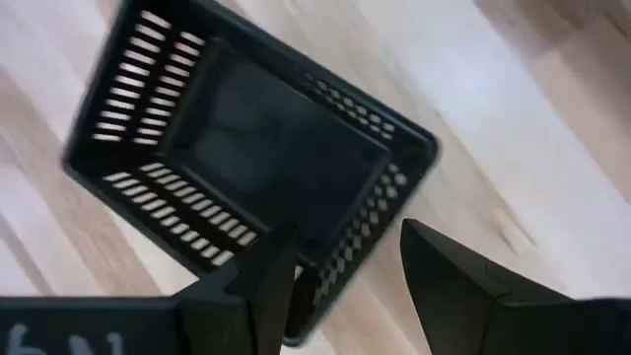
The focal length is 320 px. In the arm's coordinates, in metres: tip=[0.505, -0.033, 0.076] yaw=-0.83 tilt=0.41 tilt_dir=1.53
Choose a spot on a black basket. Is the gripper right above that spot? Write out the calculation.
Black basket: pixel (231, 144)
Going straight down, the gripper lands at: (367, 209)
Offset right in the image ≈ -0.090 m
Offset up in the image ≈ 0.033 m
Image right, in the arm's axes = (cos(yaw), sin(yaw)) = (cos(-0.83), sin(-0.83)) = (0.675, -0.738)
Image up, in the arm's axes = (-sin(yaw), cos(yaw)) = (0.738, 0.675)
Move = offset right × image right + offset up × image up = -0.090 × (0.675, -0.738) + 0.033 × (0.738, 0.675) = (-0.036, 0.089) m
New position = tip + move = (0.505, -0.033) + (-0.036, 0.089) = (0.469, 0.056) m
Distance to move = √((-0.036)² + 0.089²) = 0.096 m
Lined up (within 0.02 m)? 0.096 ≥ 0.02, so no
